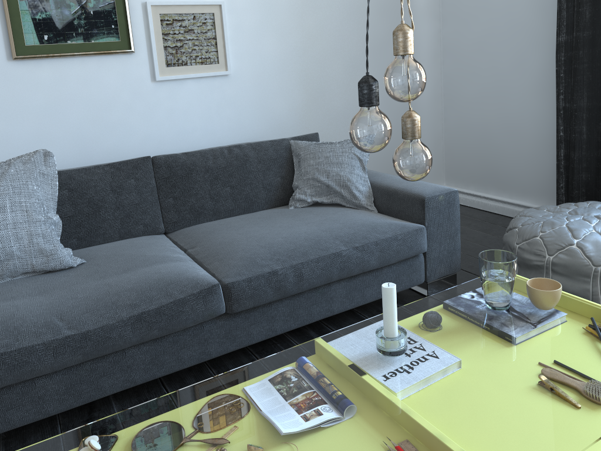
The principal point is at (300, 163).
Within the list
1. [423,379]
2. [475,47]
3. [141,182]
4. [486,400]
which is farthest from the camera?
[423,379]

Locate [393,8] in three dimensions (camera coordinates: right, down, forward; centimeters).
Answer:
(63, -105, 349)

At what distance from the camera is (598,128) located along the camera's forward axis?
2.71 meters

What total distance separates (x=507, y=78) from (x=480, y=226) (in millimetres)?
959

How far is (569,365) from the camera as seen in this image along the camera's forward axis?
9.56m

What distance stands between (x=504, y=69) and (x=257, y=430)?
9.69 metres

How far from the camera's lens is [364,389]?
10.8 metres

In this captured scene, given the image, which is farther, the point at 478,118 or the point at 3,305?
the point at 478,118

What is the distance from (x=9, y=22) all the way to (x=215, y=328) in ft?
5.59

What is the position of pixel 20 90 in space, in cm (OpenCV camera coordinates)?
(-133, -35, 246)

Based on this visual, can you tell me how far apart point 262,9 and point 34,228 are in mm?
1758

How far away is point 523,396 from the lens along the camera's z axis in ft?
31.7

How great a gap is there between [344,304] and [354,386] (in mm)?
9736

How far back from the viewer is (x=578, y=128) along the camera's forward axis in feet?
9.06

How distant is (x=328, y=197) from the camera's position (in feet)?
8.59

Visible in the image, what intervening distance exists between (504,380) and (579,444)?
1556 millimetres

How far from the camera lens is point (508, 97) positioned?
10.9 ft

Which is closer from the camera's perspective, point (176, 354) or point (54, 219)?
point (176, 354)

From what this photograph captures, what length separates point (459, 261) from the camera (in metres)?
2.43

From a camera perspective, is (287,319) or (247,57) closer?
(287,319)

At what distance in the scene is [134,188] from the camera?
2.38 m

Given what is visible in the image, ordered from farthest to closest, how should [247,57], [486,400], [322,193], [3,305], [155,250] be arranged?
[486,400] > [247,57] > [322,193] > [155,250] > [3,305]

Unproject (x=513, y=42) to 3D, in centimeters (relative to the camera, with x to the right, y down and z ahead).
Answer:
(133, -76, 323)
